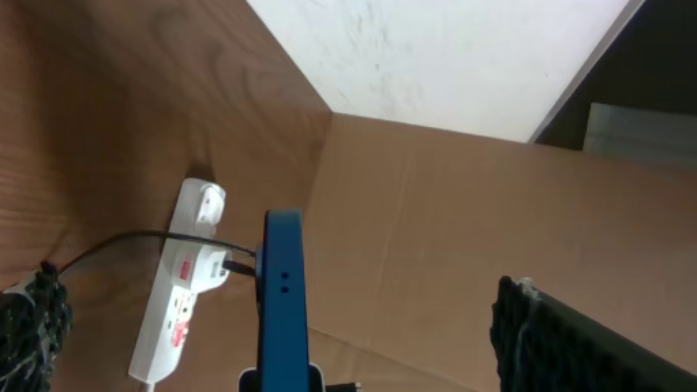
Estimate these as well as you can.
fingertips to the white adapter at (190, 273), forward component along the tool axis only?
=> 253 mm.
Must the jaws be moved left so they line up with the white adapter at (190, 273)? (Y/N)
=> Y.
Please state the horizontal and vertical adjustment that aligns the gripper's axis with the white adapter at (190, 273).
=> 90 mm to the left and 220 mm down.
